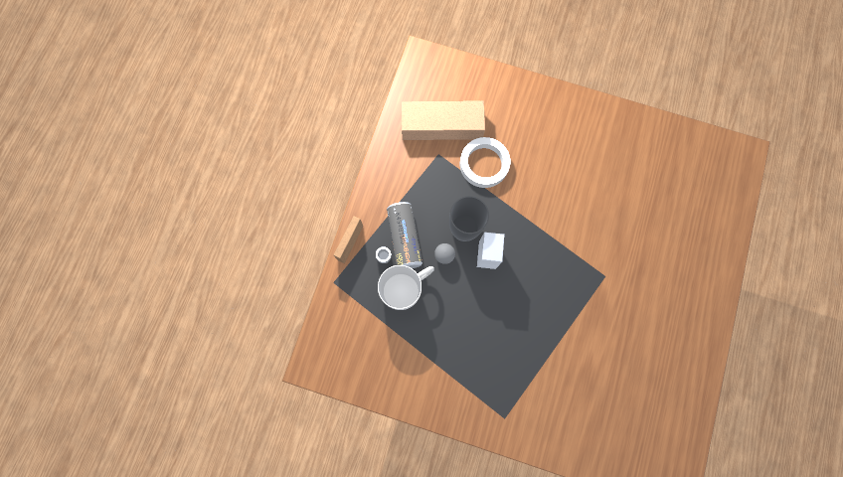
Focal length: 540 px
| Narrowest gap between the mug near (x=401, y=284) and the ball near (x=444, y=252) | 24 mm |
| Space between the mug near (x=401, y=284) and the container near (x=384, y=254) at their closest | 26 mm |
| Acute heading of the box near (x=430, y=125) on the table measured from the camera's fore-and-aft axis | 87 deg |
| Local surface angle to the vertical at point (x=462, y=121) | 90 deg |
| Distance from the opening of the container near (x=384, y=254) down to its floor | 24 mm |
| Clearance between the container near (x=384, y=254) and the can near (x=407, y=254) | 7 mm |
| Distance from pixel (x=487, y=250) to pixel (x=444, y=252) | 95 mm |
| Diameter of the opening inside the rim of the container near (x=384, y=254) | 23 mm |
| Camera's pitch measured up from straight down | 12 deg |
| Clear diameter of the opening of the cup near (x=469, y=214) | 71 mm |
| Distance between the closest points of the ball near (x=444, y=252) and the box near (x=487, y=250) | 49 mm |
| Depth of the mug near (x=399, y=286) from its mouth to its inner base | 81 mm |
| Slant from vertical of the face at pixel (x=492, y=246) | 90 deg |
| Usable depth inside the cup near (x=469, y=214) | 107 mm |
